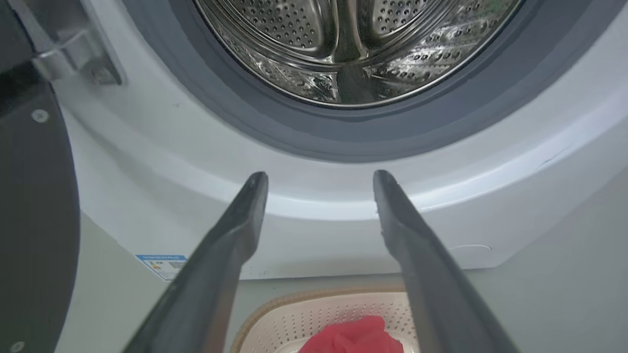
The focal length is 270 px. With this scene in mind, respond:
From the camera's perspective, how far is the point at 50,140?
0.165m

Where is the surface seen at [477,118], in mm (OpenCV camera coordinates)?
(152, -54, 242)

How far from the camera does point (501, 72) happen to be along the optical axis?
23.4 centimetres

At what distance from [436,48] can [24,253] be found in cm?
60.6

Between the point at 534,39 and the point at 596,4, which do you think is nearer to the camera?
the point at 596,4

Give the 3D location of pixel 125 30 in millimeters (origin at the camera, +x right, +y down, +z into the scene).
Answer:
(-128, -99, 179)

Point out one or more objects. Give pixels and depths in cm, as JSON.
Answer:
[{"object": "perforated steel drum", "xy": [338, 23], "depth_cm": 53.6}]

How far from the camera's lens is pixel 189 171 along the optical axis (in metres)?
0.278

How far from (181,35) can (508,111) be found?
27.6 centimetres

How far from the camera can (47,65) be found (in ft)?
0.517

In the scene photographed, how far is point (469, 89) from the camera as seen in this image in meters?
0.258

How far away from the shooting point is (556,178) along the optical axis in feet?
0.930

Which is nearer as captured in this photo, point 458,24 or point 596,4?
point 596,4

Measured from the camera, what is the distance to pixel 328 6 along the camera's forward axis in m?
0.509

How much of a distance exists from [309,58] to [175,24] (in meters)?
0.452

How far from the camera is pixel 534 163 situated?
0.888ft

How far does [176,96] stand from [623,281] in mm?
833

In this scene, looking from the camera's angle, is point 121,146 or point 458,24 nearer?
point 121,146
